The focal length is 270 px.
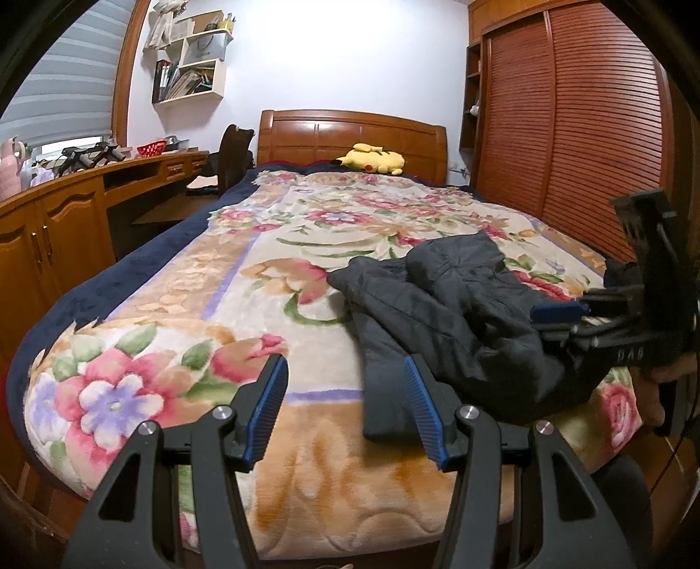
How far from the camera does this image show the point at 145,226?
1.01 meters

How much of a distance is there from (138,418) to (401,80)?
2423mm

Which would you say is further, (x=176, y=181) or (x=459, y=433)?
(x=176, y=181)

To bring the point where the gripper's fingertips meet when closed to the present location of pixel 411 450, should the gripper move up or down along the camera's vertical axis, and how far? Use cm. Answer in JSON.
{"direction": "down", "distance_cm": 8.0}

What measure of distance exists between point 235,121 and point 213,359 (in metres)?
2.13

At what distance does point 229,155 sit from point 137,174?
0.53m

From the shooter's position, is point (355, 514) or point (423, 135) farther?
point (423, 135)

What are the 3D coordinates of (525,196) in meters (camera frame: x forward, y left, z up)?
(1.215, -1.001, 0.536)

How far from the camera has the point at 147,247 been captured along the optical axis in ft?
1.63

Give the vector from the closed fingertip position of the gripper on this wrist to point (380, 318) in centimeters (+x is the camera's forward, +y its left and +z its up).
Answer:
(11.5, -2.9, 0.9)

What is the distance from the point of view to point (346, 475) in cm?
15.0

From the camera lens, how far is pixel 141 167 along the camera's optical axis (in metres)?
0.99

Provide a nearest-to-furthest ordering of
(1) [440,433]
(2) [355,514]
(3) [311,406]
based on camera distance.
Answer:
(1) [440,433] < (2) [355,514] < (3) [311,406]

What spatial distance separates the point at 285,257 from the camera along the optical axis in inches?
20.05

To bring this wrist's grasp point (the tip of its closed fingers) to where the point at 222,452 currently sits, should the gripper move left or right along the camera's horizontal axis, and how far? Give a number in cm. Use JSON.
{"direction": "left", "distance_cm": 3.4}

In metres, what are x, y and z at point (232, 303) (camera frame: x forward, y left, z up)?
(0.350, 0.161, -0.018)

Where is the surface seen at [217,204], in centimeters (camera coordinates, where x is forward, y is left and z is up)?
(91.3, 50.5, 33.5)

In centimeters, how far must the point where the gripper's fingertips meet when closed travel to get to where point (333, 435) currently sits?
8.4

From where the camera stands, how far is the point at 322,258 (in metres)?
0.51

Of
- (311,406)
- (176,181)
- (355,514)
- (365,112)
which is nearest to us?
(355,514)

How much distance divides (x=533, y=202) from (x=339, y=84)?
5.324 feet

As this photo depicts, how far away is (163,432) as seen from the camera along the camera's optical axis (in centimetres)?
6.3

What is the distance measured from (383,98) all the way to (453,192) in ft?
3.16

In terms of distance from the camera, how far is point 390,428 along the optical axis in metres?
0.15

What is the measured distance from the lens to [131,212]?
39.17 inches

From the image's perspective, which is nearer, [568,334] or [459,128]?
[568,334]

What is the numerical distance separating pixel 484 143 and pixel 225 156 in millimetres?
1680
